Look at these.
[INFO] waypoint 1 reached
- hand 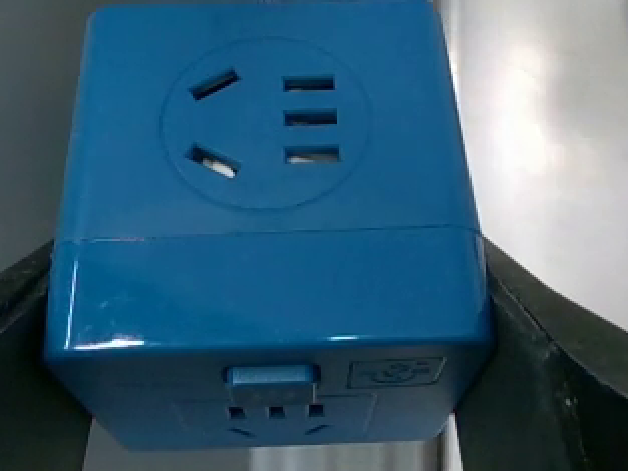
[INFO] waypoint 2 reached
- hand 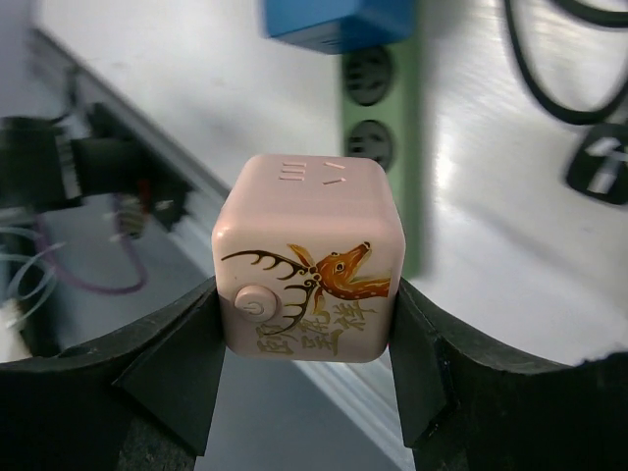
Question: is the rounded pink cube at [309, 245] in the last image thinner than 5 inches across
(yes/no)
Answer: yes

